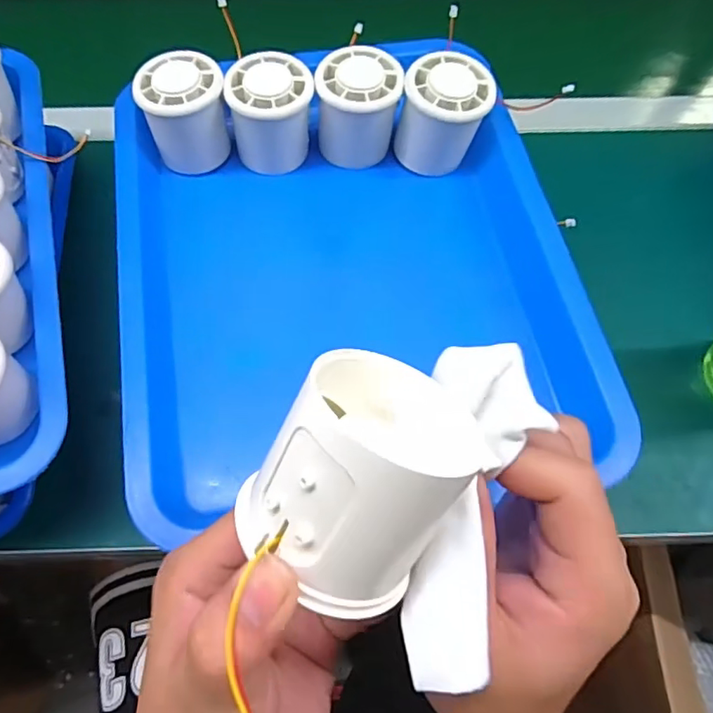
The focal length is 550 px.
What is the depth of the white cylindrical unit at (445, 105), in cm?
37.1
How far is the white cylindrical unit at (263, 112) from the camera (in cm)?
37.6
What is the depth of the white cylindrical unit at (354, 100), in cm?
38.1
